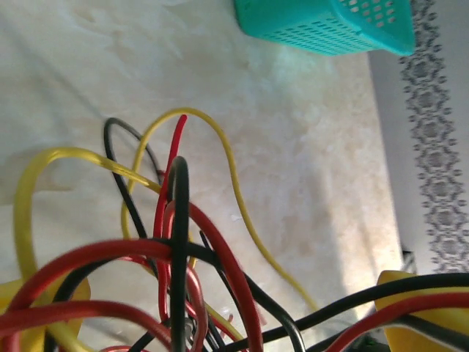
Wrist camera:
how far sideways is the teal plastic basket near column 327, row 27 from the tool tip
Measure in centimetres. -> 8.4 right
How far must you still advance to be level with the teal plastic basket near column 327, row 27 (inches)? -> 8.5
